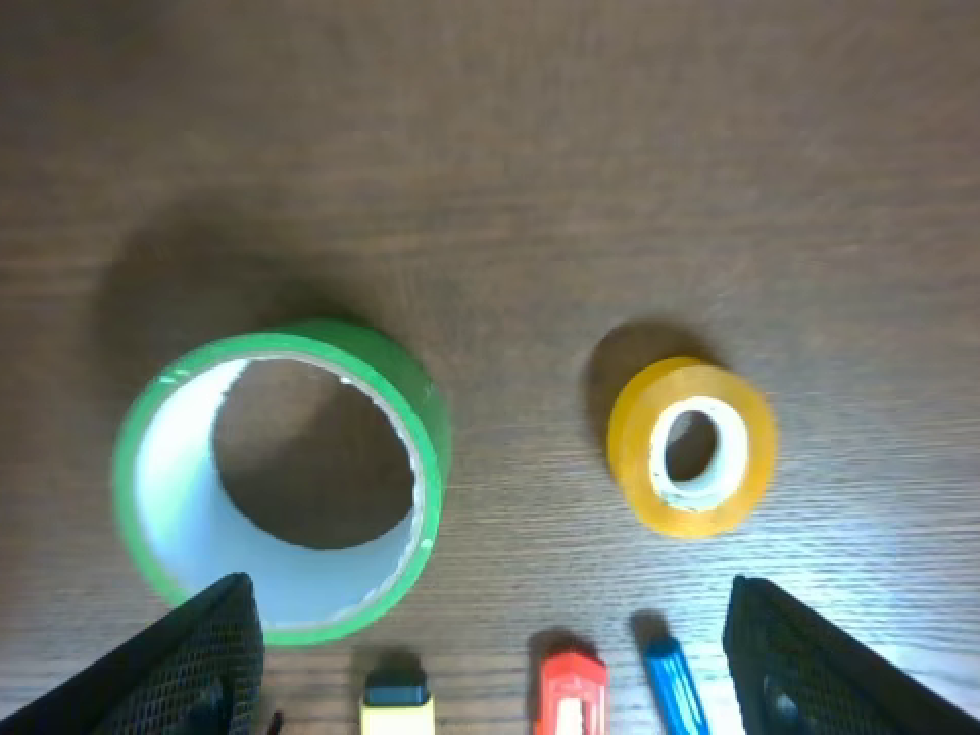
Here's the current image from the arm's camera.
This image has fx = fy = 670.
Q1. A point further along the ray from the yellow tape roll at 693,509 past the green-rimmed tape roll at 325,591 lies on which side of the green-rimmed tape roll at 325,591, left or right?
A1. left

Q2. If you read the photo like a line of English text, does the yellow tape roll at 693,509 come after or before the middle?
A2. after

